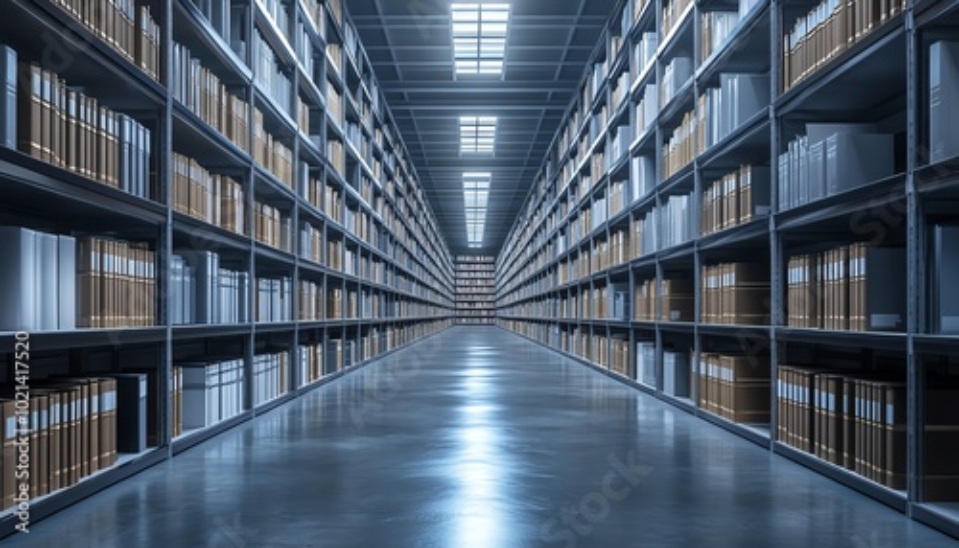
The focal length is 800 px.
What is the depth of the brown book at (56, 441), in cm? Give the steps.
Endpoints: (55, 393), (56, 490)
Actual size ≈ 37.8 cm
Size in the image = √((56 − 55)² + (490 − 393)²) = 97 px
Depth = focal length × actual size / size in the image = 800 × 37.8 / 97 = 311.8 cm
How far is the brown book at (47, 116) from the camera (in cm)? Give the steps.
Endpoints: (47, 70), (49, 162)
Actual size ≈ 35.7 cm
Size in the image = √((49 − 47)² + (162 − 70)²) = 92 px
Depth = focal length × actual size / size in the image = 800 × 35.7 / 92 = 310.4 cm
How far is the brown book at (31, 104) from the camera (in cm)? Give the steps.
Endpoints: (30, 64), (30, 155)
Actual size ≈ 34.1 cm
Size in the image = 155 − 64 = 91 px
Depth = focal length × actual size / size in the image = 800 × 34.1 / 91 = 299.8 cm
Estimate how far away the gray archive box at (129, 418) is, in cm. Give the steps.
Endpoints: (131, 373), (131, 453)
Actual size ≈ 39.7 cm
Size in the image = 453 − 373 = 80 px
Depth = focal length × actual size / size in the image = 800 × 39.7 / 80 = 397.0 cm
